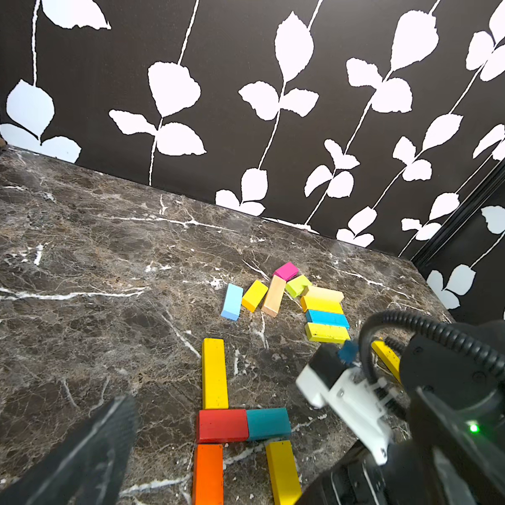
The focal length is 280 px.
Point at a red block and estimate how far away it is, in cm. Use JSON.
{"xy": [220, 425], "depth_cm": 33.4}
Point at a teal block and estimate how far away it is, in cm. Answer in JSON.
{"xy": [268, 421], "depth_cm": 36.0}
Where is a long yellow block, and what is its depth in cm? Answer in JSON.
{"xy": [330, 333], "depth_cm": 52.8}
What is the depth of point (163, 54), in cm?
53.0
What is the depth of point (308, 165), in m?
0.730
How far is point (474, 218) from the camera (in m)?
0.888
